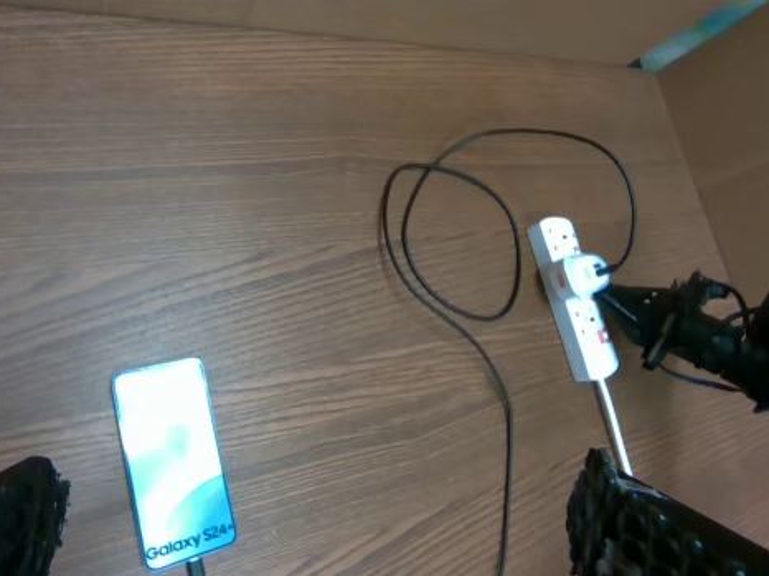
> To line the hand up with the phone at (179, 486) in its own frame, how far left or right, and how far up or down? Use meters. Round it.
0.12 meters to the left and 0.26 meters down
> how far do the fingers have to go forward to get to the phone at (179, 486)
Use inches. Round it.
10 inches
